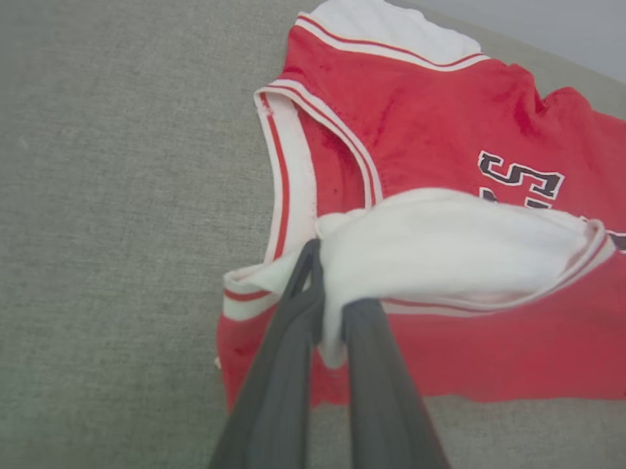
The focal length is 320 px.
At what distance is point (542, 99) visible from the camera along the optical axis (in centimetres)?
26.3

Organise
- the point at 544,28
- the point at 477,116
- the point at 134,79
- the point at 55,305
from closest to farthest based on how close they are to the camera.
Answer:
1. the point at 55,305
2. the point at 134,79
3. the point at 477,116
4. the point at 544,28

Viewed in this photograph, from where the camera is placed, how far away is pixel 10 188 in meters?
0.157

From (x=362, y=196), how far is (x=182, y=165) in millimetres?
98

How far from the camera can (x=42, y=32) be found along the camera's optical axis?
199 mm

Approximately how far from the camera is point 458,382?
0.161 meters

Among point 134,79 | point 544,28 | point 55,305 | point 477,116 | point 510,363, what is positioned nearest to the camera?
point 55,305

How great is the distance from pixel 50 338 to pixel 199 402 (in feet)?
0.213

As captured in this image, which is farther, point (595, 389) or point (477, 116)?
point (477, 116)

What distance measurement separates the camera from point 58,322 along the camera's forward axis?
139 millimetres

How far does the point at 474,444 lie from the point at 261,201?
0.537 ft

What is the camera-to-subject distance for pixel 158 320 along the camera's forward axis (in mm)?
145

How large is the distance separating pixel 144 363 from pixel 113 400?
16 mm

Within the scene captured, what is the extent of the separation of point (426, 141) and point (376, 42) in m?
0.092

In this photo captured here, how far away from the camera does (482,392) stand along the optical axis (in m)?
0.163

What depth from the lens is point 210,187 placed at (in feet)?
0.567

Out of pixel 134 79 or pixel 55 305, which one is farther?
pixel 134 79

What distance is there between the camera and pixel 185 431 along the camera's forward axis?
133 millimetres

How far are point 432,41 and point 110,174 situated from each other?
0.266 meters

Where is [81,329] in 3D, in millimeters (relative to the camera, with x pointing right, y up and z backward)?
(-94, -39, -139)

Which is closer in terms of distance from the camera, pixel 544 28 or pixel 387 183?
pixel 387 183

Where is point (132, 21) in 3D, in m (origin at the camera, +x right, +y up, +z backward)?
(-0.120, 0.142, -0.215)

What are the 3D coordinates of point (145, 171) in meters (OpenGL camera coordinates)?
(-0.085, 0.032, -0.171)
